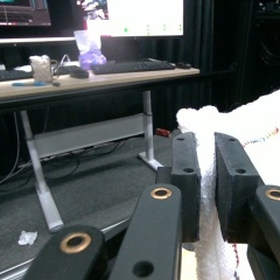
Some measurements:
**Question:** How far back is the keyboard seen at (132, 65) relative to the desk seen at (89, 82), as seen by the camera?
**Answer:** 0.9 feet.

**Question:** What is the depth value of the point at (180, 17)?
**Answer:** 5.2 feet.

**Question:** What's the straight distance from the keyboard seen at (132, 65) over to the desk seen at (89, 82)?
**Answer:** 1.2 feet.

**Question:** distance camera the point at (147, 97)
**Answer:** 5.6 feet.

